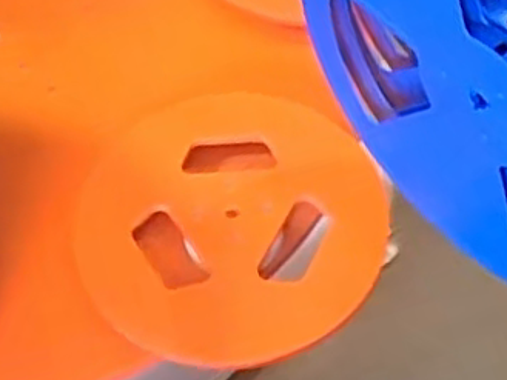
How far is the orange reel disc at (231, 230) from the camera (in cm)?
79.9
